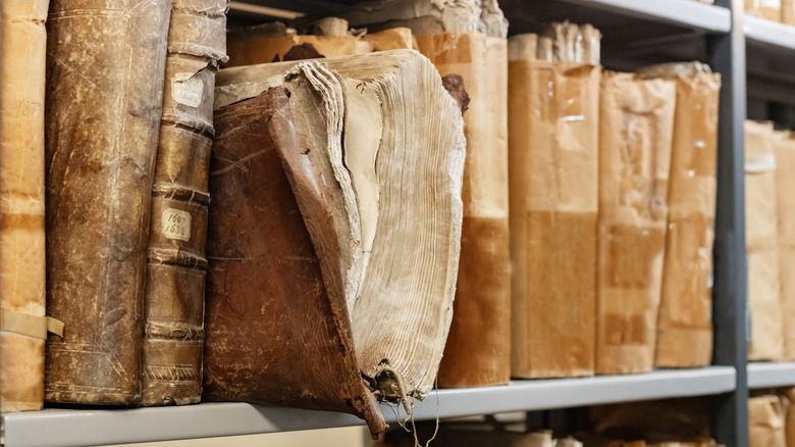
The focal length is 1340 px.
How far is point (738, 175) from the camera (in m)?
1.551
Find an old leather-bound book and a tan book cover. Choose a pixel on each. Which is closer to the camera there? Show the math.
Old leather-bound book: at (345, 225), depth ≈ 109.3 cm
Tan book cover: at (551, 215), depth ≈ 137.6 cm
Depths: 109.3 < 137.6
Closer to the camera: old leather-bound book
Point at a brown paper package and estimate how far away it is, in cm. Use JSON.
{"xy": [480, 213], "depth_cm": 129.7}
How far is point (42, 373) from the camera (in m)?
1.033
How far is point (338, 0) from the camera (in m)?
1.411
